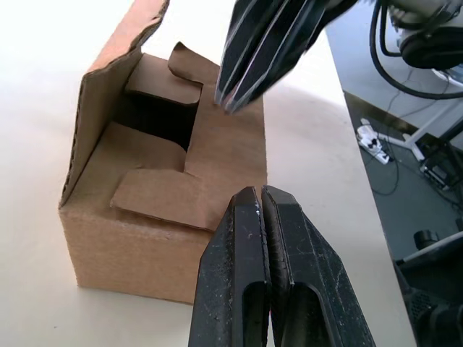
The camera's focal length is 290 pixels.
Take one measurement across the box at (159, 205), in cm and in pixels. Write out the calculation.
Physical span ~ 12.3 cm
Edges: (144, 295), (188, 49)
Span in pixels = sqrt((188 - 144)**2 + (295 - 49)**2) = 250 px
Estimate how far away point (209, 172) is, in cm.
10.9
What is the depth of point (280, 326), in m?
0.063
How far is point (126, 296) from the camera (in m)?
0.126
